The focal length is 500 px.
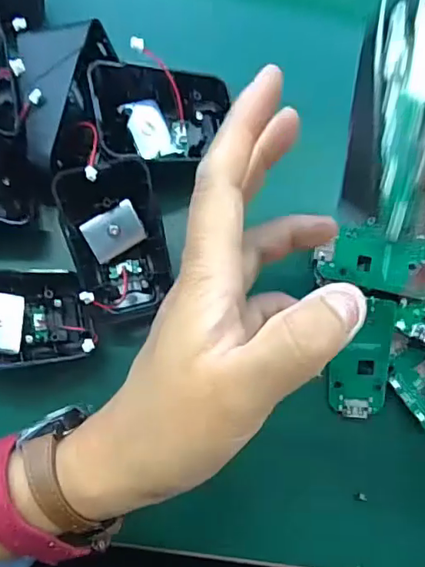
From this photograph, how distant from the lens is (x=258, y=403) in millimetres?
148

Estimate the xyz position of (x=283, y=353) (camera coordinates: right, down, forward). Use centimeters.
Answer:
(2.1, 2.2, 14.5)

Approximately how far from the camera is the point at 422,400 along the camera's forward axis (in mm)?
258

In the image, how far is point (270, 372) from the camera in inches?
5.71

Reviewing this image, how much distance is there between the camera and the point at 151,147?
0.27 meters

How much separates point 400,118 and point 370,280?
110mm

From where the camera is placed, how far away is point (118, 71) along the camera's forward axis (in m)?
0.26

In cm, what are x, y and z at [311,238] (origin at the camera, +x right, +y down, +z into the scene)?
(4.4, -1.5, 23.1)

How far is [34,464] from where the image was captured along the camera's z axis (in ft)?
0.57

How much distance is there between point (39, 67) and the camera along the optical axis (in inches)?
9.96

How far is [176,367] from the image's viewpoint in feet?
0.52

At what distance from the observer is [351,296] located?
157mm

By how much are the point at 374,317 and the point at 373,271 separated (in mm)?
24

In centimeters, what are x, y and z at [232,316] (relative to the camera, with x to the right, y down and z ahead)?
(0.7, 1.4, 17.2)
